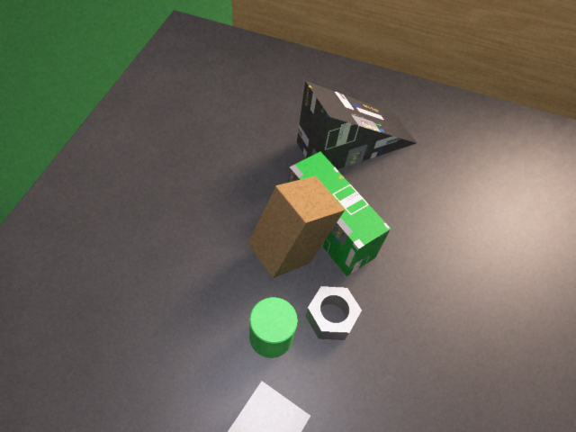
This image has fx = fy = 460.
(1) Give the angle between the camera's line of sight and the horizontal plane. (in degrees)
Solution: 57°.
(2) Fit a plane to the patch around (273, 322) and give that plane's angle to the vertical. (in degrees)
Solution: 90°.
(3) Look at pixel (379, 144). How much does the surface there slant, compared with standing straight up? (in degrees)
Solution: 0°.
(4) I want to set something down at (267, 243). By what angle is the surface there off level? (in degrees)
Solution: 69°.
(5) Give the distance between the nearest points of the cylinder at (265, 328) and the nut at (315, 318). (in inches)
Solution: 0.6 inches.
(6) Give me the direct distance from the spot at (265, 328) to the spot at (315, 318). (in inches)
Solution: 1.9 inches.
